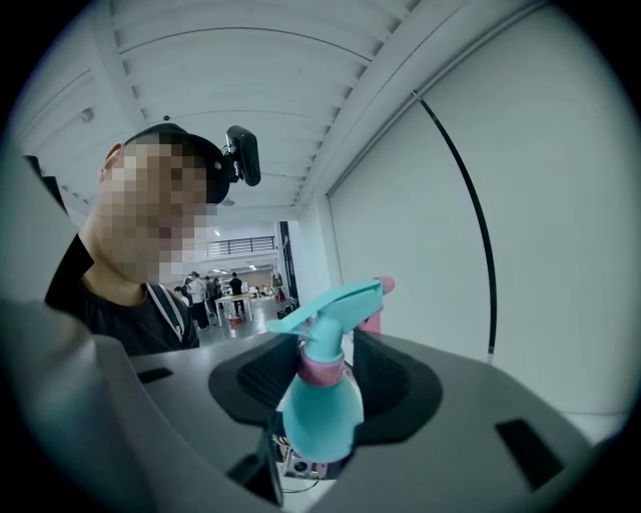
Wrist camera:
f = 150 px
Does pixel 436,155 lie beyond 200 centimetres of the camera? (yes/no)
no
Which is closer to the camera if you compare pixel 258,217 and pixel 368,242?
pixel 368,242
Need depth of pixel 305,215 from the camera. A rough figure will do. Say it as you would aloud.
two hundred eighty-nine centimetres
